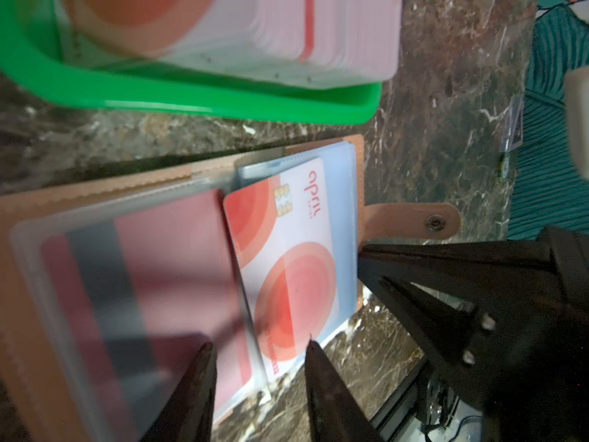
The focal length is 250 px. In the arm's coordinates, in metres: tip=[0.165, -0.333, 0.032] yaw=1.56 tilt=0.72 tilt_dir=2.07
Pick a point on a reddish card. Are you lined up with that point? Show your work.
Reddish card: pixel (171, 267)
Spot straight below the gripper: (242, 339)
Offset right in the picture ~ -0.027 m
Offset up in the picture ~ 0.035 m
Picture right, in the arm's axes = (cos(yaw), sin(yaw)) = (cos(1.56), sin(1.56)) = (0.011, 1.000)
Picture up, in the arm's axes = (-sin(yaw), cos(yaw)) = (-1.000, 0.011)
Move = offset right * picture right + offset up * picture up = -0.027 * (0.011, 1.000) + 0.035 * (-1.000, 0.011) = (-0.035, -0.027) m
Goal = tip + move = (0.165, -0.333) + (-0.035, -0.027) = (0.130, -0.360) m
Distance to move = sqrt((-0.035)**2 + (-0.027)**2) = 0.044 m
Lined up (within 0.02 m)? 0.044 >= 0.02, so no
